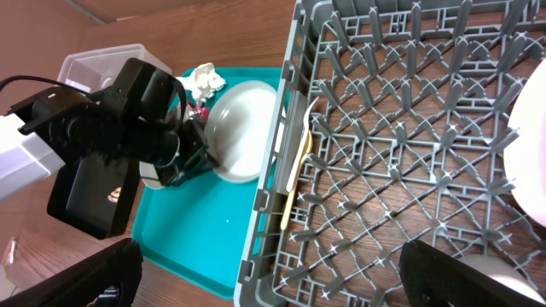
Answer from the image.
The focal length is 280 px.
Prompt: The slim pale-yellow plastic utensil seen at (310, 136) is to the right of the end effector, true?
Response: yes

Prompt: Along the gripper's pointing direction, would the slim pale-yellow plastic utensil seen at (310, 136) lie beyond a 0.1 m advance?
Response: yes

